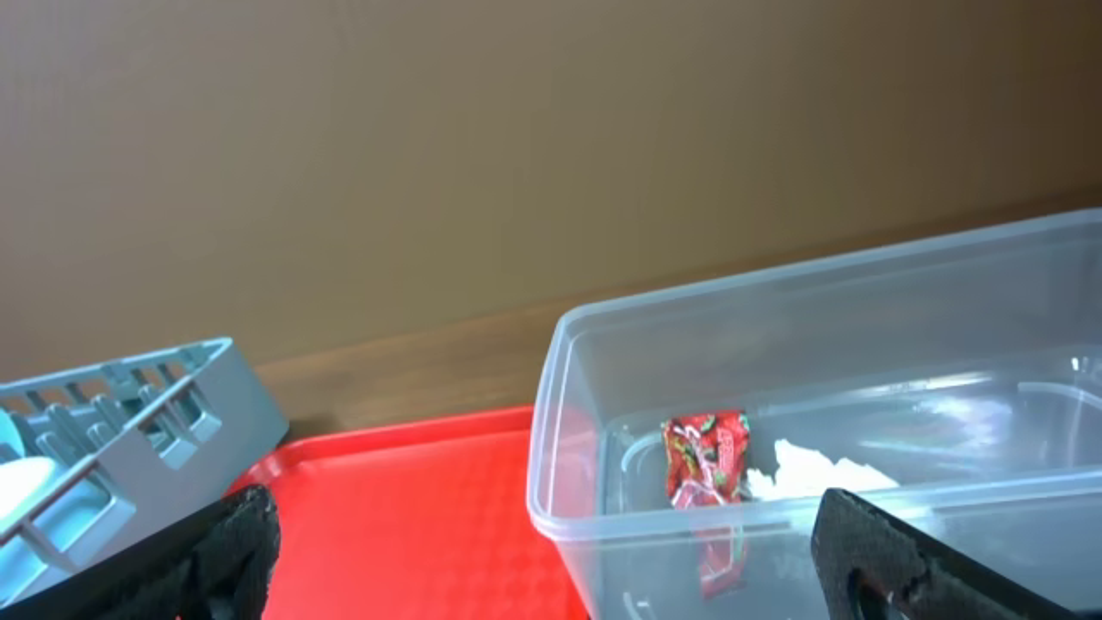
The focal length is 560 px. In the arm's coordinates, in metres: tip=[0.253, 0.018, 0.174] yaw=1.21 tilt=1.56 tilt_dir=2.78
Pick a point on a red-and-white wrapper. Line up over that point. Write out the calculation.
Red-and-white wrapper: at (705, 464)
Going straight down, the gripper lands: below the image
Gap right in the image ~ 0.051 m
Gap up in the image ~ 0.193 m
Image right, in the arm's axes = (cos(yaw), sin(yaw)) = (cos(1.21), sin(1.21)) = (0.353, 0.936)
Image up, in the arm's axes = (-sin(yaw), cos(yaw)) = (-0.936, 0.353)
Move = gap right * image right + gap up * image up = 0.051 * (0.353, 0.936) + 0.193 * (-0.936, 0.353) = (-0.163, 0.116) m
New position = tip + move = (0.253, 0.018) + (-0.163, 0.116) = (0.090, 0.134) m
Length of the move = sqrt((-0.163)**2 + 0.116**2) = 0.200 m
Lined up before the move (within 0.02 m)? 0.200 >= 0.02, so no
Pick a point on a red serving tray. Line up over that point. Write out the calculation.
Red serving tray: at (414, 515)
Going straight down, the gripper lands: below the image
Gap right in the image ~ -0.143 m
Gap up in the image ~ 0.212 m
Image right, in the arm's axes = (cos(yaw), sin(yaw)) = (cos(1.21), sin(1.21)) = (0.353, 0.936)
Image up, in the arm's axes = (-sin(yaw), cos(yaw)) = (-0.936, 0.353)
Move = gap right * image right + gap up * image up = -0.143 * (0.353, 0.936) + 0.212 * (-0.936, 0.353) = (-0.249, -0.059) m
New position = tip + move = (0.253, 0.018) + (-0.249, -0.059) = (0.004, -0.041) m
Length of the move = sqrt((-0.249)**2 + (-0.059)**2) = 0.256 m
Lined up before the move (within 0.02 m)? 0.256 >= 0.02, so no
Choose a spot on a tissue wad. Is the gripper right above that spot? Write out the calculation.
Tissue wad: at (827, 469)
Going straight down, the gripper lands: below the image
Gap right in the image ~ 0.108 m
Gap up in the image ~ 0.154 m
Image right, in the arm's axes = (cos(yaw), sin(yaw)) = (cos(1.21), sin(1.21)) = (0.353, 0.936)
Image up, in the arm's axes = (-sin(yaw), cos(yaw)) = (-0.936, 0.353)
Move = gap right * image right + gap up * image up = 0.108 * (0.353, 0.936) + 0.154 * (-0.936, 0.353) = (-0.106, 0.155) m
New position = tip + move = (0.253, 0.018) + (-0.106, 0.155) = (0.147, 0.173) m
Length of the move = sqrt((-0.106)**2 + 0.155**2) = 0.188 m
Lined up (within 0.02 m)? 0.188 >= 0.02, so no
